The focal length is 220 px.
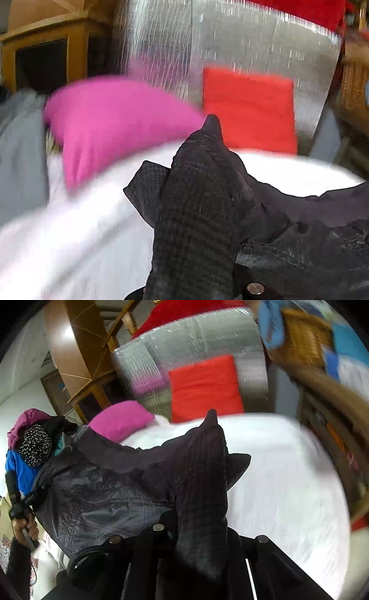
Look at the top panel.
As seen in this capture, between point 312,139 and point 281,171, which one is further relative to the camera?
point 312,139

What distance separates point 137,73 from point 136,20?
240mm

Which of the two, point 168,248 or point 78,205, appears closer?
point 168,248

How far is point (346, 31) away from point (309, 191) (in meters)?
0.745

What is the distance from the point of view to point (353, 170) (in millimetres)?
945

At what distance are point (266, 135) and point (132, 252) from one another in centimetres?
64.1

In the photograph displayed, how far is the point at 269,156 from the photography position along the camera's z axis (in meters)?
0.696

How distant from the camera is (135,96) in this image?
48.1 centimetres

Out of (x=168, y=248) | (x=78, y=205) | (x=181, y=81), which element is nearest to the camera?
(x=168, y=248)

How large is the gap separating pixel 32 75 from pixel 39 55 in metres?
0.087

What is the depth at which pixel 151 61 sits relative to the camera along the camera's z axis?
2.870 feet

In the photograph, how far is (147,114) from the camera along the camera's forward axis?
453 mm

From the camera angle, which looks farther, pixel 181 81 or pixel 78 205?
pixel 181 81

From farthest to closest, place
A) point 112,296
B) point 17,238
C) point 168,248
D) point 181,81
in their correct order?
point 181,81 → point 17,238 → point 112,296 → point 168,248

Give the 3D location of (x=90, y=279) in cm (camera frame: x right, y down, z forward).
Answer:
(-14.4, 18.4, 25.8)

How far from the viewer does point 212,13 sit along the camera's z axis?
2.513 ft

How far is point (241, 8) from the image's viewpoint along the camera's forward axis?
2.448ft

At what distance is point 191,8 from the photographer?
2.473ft

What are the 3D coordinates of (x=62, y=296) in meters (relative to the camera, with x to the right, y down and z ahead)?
(-0.183, 0.197, 0.222)

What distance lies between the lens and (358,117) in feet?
2.343

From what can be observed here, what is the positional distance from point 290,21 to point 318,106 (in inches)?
17.03

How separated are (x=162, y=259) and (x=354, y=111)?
3.352 ft

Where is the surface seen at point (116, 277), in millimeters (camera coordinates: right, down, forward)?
(-104, 182, 269)
